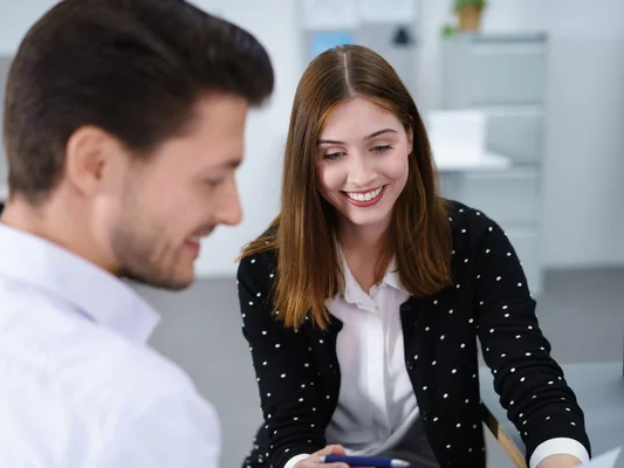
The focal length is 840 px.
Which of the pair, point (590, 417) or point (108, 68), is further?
point (590, 417)

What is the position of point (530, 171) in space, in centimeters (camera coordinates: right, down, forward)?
(121, -34, 463)

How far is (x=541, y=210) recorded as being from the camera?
4642 millimetres

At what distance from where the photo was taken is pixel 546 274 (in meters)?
5.15

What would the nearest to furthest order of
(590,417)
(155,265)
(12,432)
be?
(12,432) → (155,265) → (590,417)

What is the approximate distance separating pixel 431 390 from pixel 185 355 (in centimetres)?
243

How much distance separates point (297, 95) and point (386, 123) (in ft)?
0.53

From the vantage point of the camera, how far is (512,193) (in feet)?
15.2

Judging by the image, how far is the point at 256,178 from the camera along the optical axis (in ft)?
17.1

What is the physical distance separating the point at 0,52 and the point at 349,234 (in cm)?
401

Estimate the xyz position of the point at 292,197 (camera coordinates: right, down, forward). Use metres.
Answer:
(-0.03, -0.06, 1.48)

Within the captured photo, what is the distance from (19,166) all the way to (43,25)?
13 cm

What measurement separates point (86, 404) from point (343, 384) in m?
0.94

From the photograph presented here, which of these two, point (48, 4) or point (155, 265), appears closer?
point (155, 265)

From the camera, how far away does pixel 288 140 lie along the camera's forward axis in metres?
1.48

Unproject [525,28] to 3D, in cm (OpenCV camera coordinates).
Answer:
(129, -125, 511)

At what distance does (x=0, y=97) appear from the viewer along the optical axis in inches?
195

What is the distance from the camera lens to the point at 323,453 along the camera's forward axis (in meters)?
1.32

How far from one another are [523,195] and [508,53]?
779 millimetres

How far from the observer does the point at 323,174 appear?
4.79 ft

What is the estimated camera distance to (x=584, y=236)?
5.27 metres

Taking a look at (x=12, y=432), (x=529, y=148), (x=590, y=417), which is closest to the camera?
(x=12, y=432)
